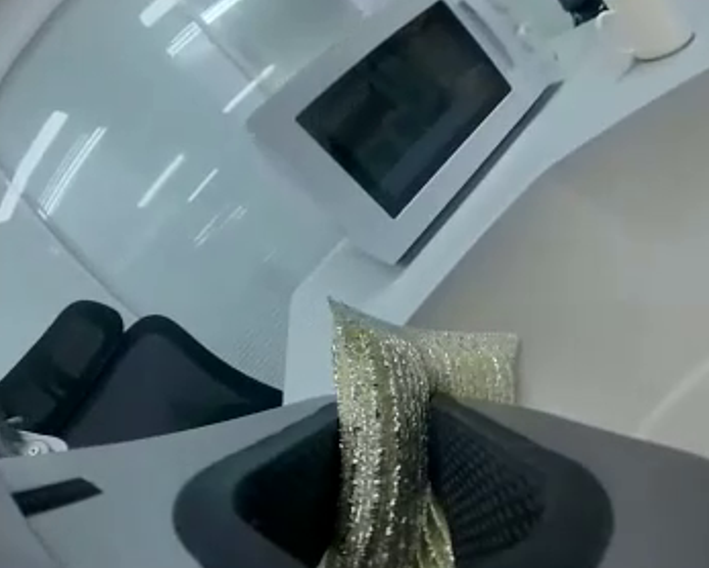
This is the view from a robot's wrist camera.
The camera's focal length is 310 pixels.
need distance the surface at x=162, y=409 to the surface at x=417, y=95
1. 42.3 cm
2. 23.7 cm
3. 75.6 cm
3. 75.6 cm
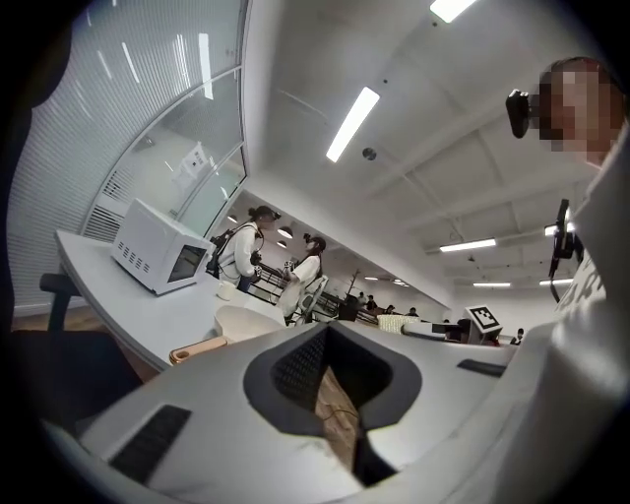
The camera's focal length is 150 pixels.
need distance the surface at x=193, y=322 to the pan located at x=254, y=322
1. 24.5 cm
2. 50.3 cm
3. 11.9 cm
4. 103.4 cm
1. 24.5 cm
